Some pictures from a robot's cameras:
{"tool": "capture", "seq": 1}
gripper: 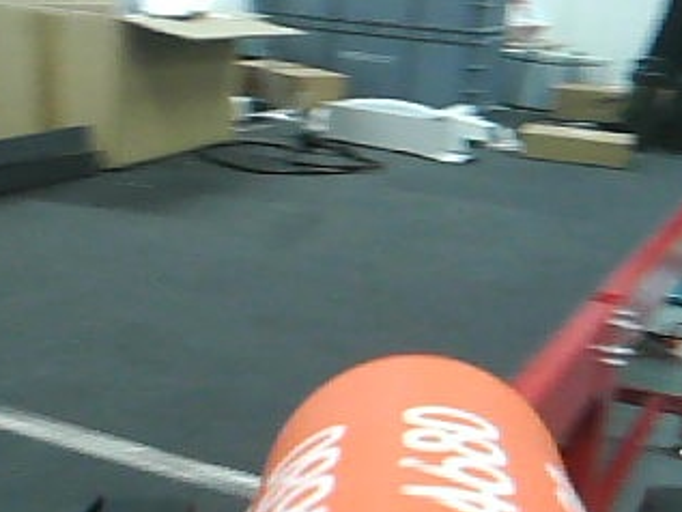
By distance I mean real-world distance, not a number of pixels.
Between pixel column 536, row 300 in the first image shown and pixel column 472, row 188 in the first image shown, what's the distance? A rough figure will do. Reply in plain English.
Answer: 2 feet
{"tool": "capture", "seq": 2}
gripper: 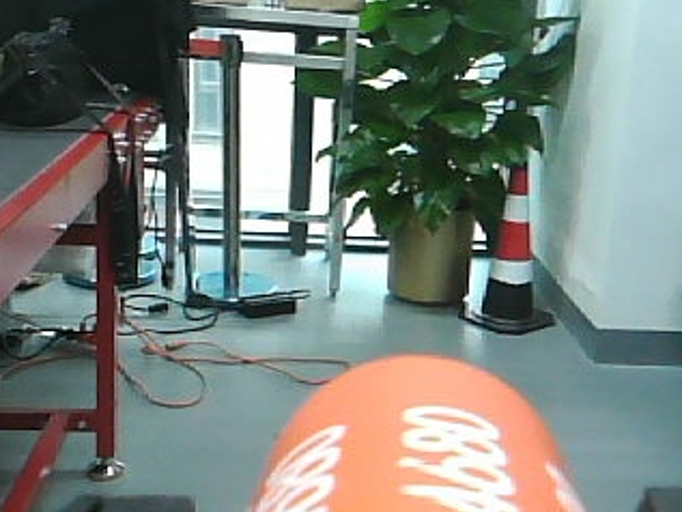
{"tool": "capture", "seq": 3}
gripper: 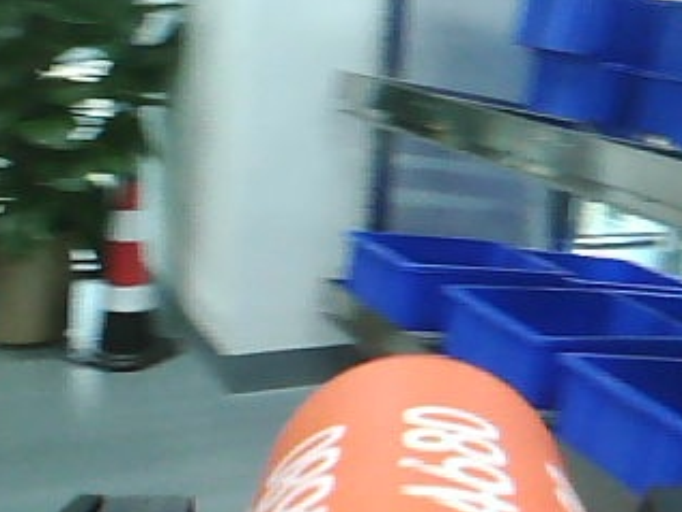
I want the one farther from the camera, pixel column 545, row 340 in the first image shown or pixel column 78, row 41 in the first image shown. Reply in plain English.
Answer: That would be pixel column 78, row 41 in the first image shown.
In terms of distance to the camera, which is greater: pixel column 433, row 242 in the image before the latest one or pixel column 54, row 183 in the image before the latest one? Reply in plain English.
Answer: Pixel column 433, row 242 in the image before the latest one, by depth.
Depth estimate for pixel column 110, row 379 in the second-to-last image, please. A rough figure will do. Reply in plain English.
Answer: It's 8 feet away.
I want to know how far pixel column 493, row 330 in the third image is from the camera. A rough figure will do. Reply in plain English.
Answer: Approximately 7 feet.
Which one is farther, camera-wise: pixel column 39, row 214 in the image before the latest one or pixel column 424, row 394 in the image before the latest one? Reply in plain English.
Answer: Pixel column 39, row 214 in the image before the latest one is further.
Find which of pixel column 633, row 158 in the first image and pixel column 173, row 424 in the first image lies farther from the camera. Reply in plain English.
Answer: That would be pixel column 633, row 158 in the first image.
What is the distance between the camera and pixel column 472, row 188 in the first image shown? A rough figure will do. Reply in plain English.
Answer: 6 feet from the camera.
